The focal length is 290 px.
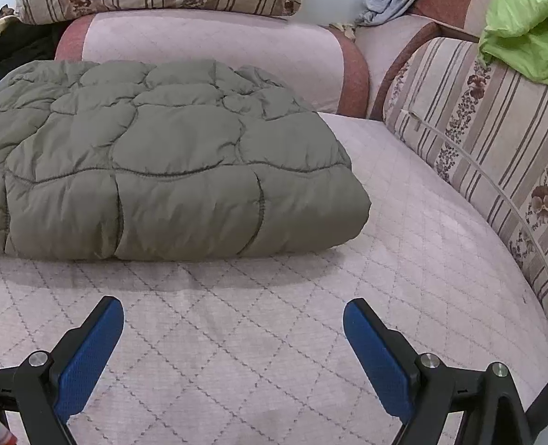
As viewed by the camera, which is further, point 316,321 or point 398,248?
point 398,248

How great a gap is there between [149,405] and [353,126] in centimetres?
64.5

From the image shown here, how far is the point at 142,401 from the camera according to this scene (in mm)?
133

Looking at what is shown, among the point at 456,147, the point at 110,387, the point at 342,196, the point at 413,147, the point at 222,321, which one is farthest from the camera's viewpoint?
the point at 413,147

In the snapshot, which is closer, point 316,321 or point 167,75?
point 316,321

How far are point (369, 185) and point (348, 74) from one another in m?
0.40

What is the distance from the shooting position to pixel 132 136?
0.632 ft

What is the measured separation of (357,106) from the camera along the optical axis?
69.2 cm

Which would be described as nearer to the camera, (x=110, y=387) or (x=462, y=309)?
(x=110, y=387)

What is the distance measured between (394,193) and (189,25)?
549mm

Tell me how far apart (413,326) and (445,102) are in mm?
521

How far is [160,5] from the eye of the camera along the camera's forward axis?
487 mm

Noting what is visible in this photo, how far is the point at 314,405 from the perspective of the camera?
0.523 feet

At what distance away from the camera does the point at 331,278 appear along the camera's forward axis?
0.829 ft

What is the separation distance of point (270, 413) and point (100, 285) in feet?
0.51

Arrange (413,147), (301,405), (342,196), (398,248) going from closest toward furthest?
(301,405), (342,196), (398,248), (413,147)

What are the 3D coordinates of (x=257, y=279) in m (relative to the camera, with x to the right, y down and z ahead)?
(-0.014, 0.048, 0.233)

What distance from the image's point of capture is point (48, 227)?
14.9cm

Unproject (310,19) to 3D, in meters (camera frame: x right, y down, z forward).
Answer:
(0.143, -0.652, 0.743)

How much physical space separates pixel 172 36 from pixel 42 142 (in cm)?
47.9

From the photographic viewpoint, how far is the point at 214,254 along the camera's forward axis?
8.28 inches

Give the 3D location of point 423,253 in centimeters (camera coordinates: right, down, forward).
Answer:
(18.6, 3.7, 31.3)

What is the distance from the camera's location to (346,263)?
271mm
